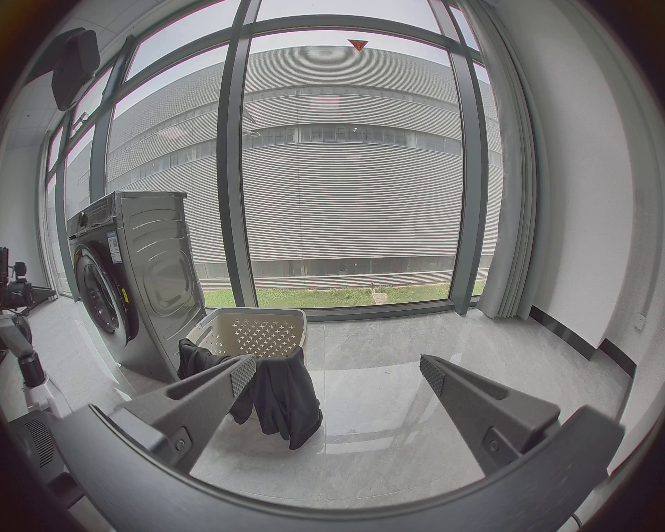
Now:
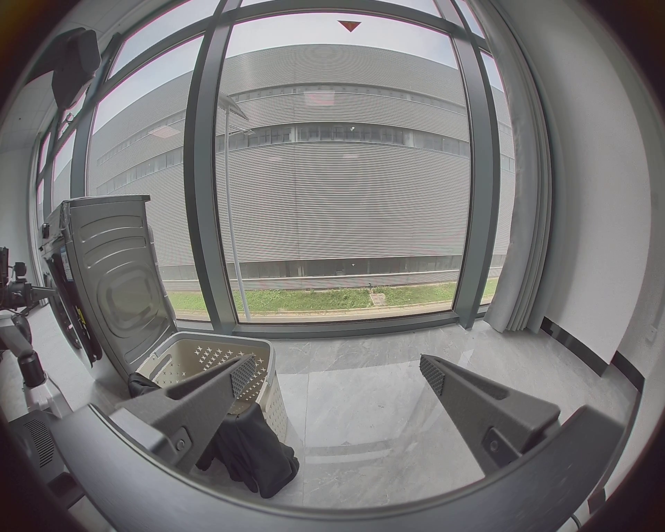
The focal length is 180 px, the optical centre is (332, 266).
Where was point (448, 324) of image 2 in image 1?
[444, 311]
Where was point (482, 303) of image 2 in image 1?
[474, 295]
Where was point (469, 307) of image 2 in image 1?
[462, 296]
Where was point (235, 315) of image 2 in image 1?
[255, 302]
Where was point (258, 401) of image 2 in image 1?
[300, 346]
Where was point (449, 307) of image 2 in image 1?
[445, 296]
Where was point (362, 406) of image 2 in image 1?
[371, 373]
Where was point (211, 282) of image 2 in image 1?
[239, 270]
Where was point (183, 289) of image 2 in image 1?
[207, 279]
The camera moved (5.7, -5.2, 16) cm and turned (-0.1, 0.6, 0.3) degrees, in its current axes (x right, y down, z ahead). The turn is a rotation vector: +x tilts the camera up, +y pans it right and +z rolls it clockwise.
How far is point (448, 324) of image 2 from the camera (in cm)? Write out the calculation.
Same point in image 1: (444, 311)
Lens distortion: too large to triangulate
Estimated depth ≈ 102.1 cm
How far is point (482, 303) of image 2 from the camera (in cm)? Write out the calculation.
Same point in image 1: (474, 295)
Lens distortion: too large to triangulate
Estimated depth ≈ 104.4 cm
